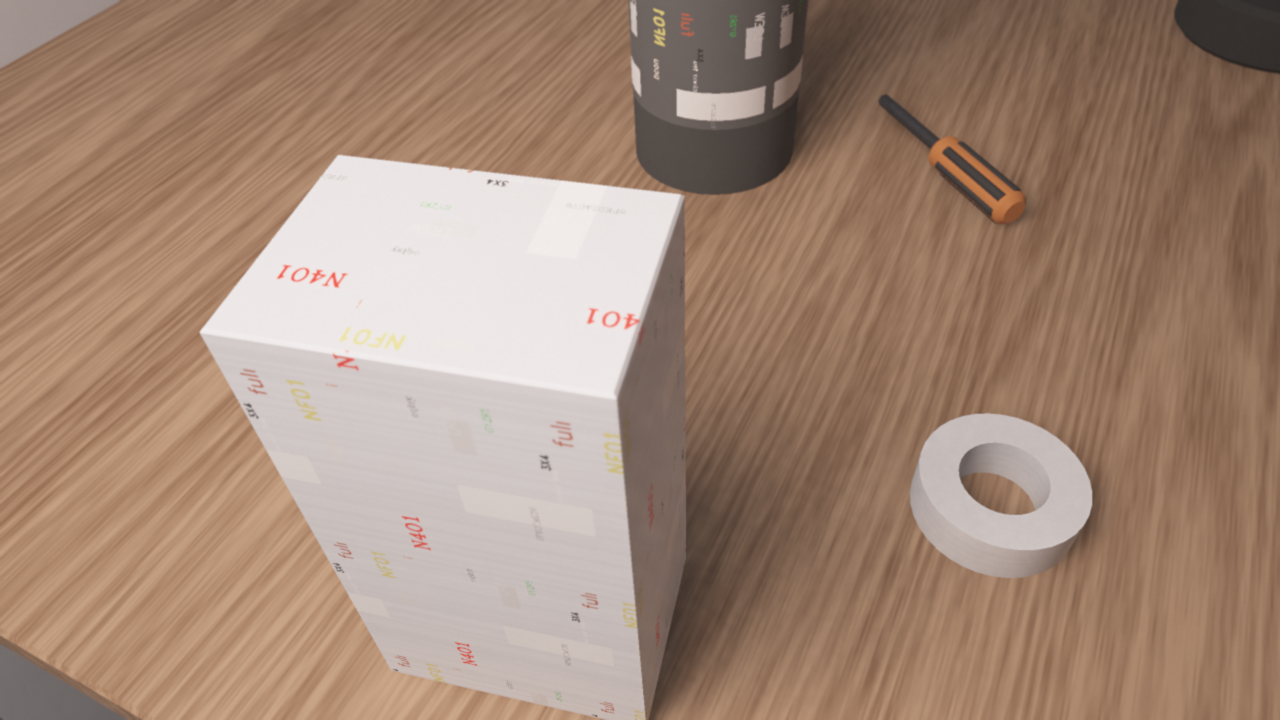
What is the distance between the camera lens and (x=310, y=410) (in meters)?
0.200

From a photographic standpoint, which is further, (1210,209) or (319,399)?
(1210,209)

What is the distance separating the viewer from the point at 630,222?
205mm

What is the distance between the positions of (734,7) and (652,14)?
0.040 m

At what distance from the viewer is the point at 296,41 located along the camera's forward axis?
2.008ft

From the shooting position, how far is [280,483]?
365 mm

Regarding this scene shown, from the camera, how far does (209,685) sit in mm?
309

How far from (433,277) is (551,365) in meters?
0.038

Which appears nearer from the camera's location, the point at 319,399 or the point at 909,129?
the point at 319,399

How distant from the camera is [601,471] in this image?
0.190 metres

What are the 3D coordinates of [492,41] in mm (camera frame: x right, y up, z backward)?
(-98, 211, -601)

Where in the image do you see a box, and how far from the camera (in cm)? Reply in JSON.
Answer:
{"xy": [481, 419], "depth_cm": 18.7}

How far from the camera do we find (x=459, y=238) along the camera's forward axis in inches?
8.03

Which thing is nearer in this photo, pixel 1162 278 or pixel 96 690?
pixel 96 690

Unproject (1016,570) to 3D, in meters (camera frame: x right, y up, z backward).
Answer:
(0.133, -0.074, -0.320)

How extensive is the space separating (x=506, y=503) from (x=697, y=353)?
20.6 cm

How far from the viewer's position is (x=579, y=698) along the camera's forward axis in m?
0.287

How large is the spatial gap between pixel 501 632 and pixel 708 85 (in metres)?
0.280
